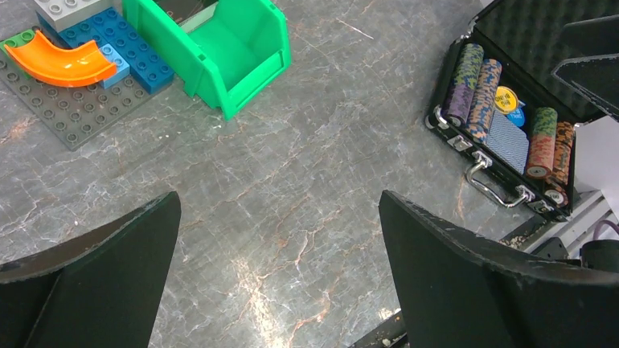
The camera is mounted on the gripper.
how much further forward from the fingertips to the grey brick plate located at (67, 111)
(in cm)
17.0
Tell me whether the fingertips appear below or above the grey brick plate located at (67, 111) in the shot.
below
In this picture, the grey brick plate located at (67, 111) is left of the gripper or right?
left
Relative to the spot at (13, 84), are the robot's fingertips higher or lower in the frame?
lower
